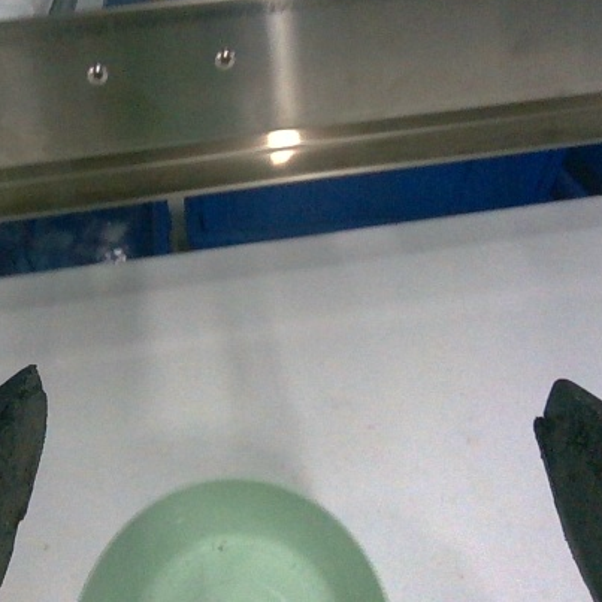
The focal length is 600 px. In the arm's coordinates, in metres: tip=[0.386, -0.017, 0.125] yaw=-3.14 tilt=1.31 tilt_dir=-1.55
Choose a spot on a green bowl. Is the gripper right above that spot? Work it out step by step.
Green bowl: at (221, 541)
Spot straight below the gripper: below the picture
Offset right in the picture: about -0.030 m
Offset up in the picture: about 0.044 m
Picture right, in the arm's axes = (cos(yaw), sin(yaw)) = (cos(-3.14), sin(-3.14)) = (-1.000, -0.002)
Picture up, in the arm's axes = (-sin(yaw), cos(yaw)) = (0.002, -1.000)
Move = offset right * picture right + offset up * picture up = -0.030 * (-1.000, -0.002) + 0.044 * (0.002, -1.000) = (0.030, -0.044) m
Goal = tip + move = (0.386, -0.017) + (0.030, -0.044) = (0.416, -0.061) m
Length of the move = sqrt(0.030^2 + (-0.044)^2) = 0.053 m
Lined up (within 0.02 m)? 0.053 >= 0.02, so no
